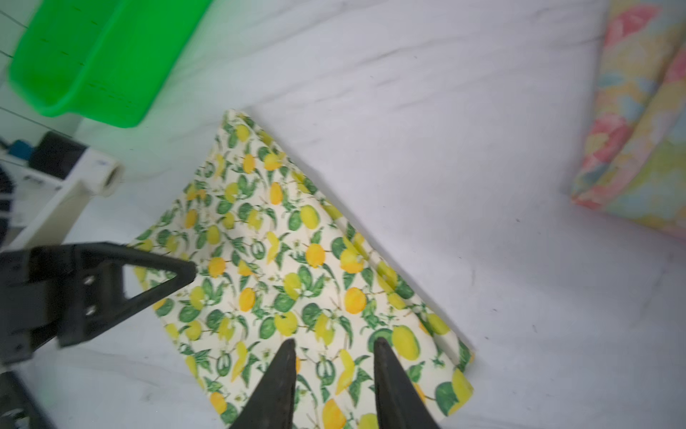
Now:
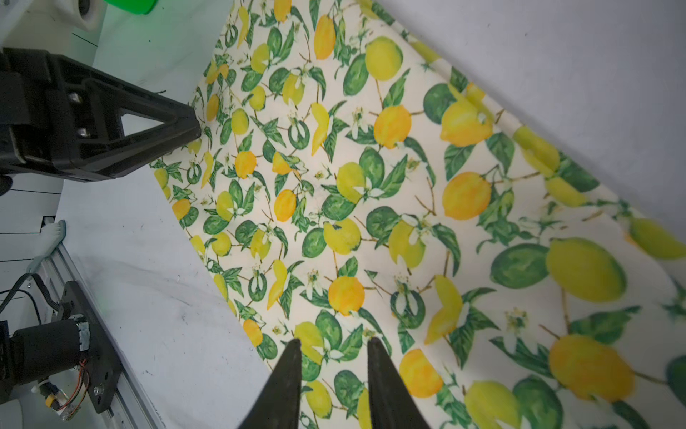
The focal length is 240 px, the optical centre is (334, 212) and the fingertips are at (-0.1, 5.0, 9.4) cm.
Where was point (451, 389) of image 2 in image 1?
[350, 423]
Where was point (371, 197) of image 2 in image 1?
[305, 296]
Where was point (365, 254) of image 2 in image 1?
[301, 336]
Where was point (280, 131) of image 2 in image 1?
[245, 245]
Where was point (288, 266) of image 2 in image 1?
[248, 346]
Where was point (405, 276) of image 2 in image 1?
[324, 351]
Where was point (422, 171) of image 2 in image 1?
[332, 283]
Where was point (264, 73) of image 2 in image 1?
[234, 204]
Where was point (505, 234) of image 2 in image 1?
[373, 323]
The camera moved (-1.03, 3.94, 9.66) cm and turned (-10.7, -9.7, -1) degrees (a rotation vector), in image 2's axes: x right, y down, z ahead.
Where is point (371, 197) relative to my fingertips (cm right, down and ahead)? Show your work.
Same point in image 1: (305, 296)
Lens distortion: small, but non-square pixels can throw off triangulation
Depth ~ 14.9 cm
Right of the camera = (x - centre x) * depth / focal length = (371 - 334) * 14.9 / 240 = 2.3 cm
Down from the camera = (y - centre y) * depth / focal length = (197 - 212) * 14.9 / 240 = -0.9 cm
Offset = (right, down, depth) - fingertips = (2.3, -0.9, 14.9) - (-0.1, 5.0, 9.4) = (2.4, -5.9, 5.5) cm
Between the fingers? no
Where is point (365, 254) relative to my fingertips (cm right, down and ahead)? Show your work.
Same point in image 1: (301, 336)
Lens distortion: small, but non-square pixels can throw off triangulation
Depth ~ 15.0 cm
Right of the camera = (x - centre x) * depth / focal length = (365 - 334) * 15.0 / 240 = 1.9 cm
Down from the camera = (y - centre y) * depth / focal length = (254 - 212) * 15.0 / 240 = 2.6 cm
Offset = (right, down, depth) - fingertips = (1.9, 2.6, 15.0) - (-0.1, 5.0, 9.4) = (2.0, -2.4, 5.6) cm
Between the fingers? no
